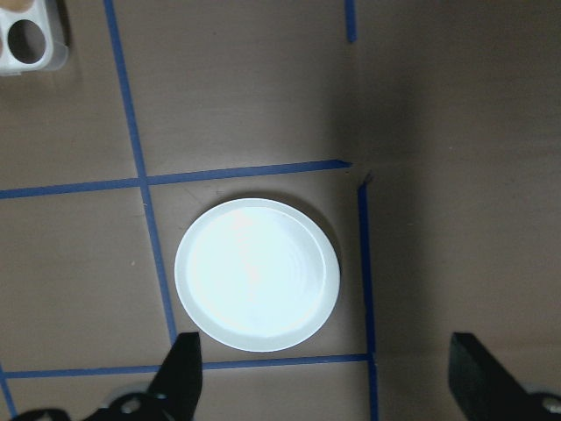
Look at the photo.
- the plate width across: 18.7 cm
